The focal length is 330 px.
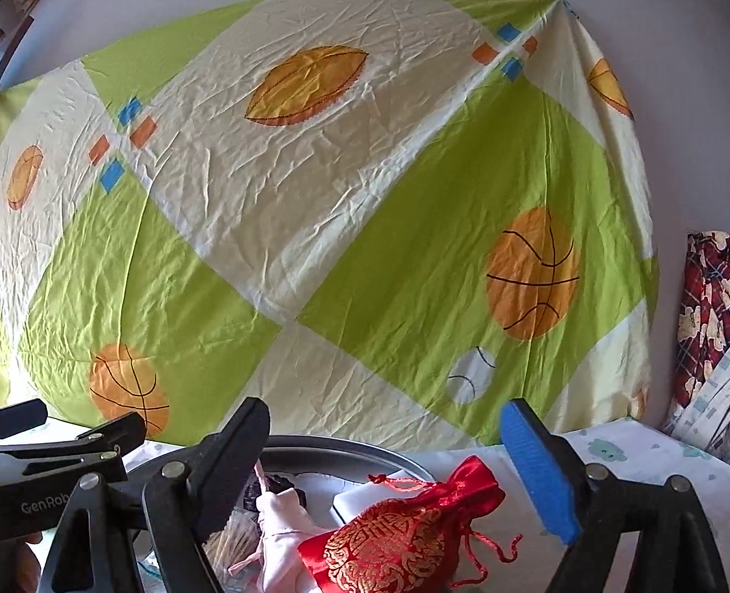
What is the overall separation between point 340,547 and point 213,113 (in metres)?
0.450

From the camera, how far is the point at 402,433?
0.385 meters

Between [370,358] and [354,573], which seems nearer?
[354,573]

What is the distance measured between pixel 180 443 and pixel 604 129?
0.776 meters

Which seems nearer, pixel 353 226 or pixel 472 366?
pixel 353 226

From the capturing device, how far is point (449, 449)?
1.255 ft

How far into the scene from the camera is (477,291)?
0.377 m

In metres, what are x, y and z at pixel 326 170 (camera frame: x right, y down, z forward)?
(-0.044, -0.142, 0.350)

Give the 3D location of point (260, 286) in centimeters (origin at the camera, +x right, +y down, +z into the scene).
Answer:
(-11.6, -1.2, 35.4)

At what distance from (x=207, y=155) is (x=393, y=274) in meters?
0.269

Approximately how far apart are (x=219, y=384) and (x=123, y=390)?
15.9 cm

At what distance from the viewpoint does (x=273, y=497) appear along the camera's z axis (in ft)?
0.613

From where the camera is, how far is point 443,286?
38.0 centimetres

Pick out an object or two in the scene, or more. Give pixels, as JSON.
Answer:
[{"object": "white box", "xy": [363, 503]}]

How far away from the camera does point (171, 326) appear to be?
347 mm

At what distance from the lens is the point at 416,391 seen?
0.384 meters

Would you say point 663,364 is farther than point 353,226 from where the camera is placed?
Yes

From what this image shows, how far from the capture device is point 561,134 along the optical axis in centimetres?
35.9
